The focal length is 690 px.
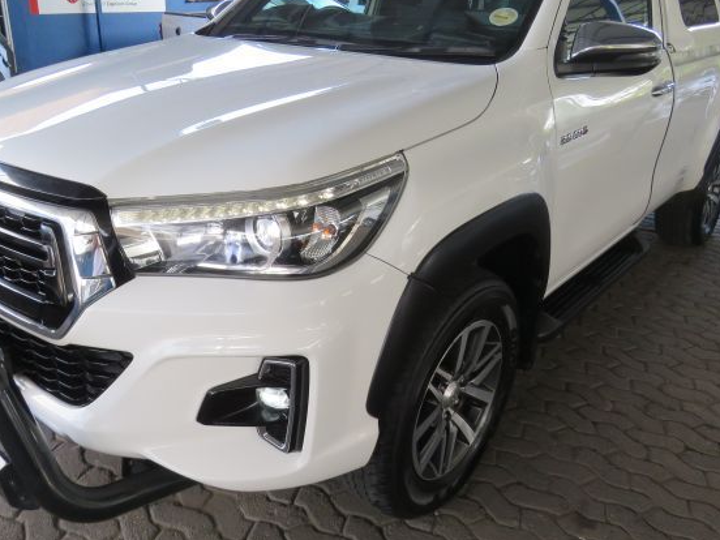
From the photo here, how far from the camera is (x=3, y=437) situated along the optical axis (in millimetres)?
1676

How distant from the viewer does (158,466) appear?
192 centimetres

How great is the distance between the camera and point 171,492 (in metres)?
1.89

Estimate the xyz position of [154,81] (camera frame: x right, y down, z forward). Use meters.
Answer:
(-0.70, -0.64, 2.29)

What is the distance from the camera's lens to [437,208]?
1959 mm

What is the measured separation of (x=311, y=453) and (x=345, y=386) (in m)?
0.19

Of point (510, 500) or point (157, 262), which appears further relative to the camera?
point (510, 500)

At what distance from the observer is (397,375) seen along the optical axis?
196 centimetres

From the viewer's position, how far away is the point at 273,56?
8.56 ft

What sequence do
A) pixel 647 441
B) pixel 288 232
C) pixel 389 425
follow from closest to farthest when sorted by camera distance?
pixel 288 232 < pixel 389 425 < pixel 647 441

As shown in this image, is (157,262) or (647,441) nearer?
(157,262)

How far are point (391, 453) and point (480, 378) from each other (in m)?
0.58

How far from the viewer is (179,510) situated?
8.20 ft

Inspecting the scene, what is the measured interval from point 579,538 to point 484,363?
670mm

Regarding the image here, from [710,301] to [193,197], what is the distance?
12.0 feet

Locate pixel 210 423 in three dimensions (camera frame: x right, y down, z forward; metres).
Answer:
(-0.38, 0.39, 1.76)

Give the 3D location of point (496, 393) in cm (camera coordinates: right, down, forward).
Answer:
(51, 46, 264)

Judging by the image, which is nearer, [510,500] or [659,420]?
[510,500]

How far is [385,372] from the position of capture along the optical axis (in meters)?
1.89

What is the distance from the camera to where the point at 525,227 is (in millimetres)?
2365

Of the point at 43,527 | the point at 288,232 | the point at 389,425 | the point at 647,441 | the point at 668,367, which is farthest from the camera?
the point at 668,367

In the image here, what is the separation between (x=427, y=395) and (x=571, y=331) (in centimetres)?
189

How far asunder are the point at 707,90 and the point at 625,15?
1147 millimetres
